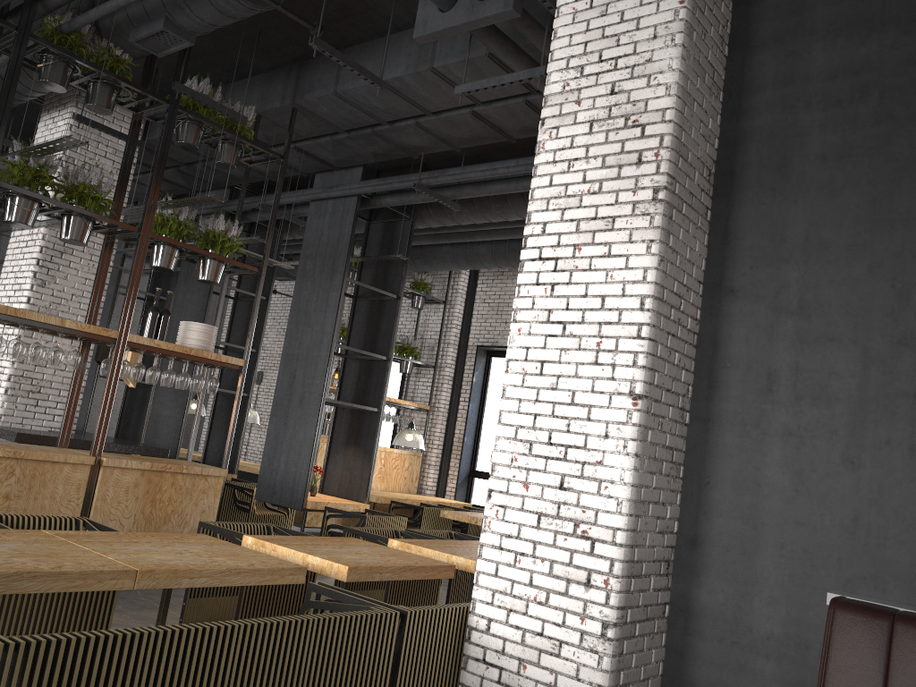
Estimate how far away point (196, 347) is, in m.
7.176
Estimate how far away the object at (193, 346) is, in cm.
719.6
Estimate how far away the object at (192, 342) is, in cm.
720.0
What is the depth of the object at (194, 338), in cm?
720.6
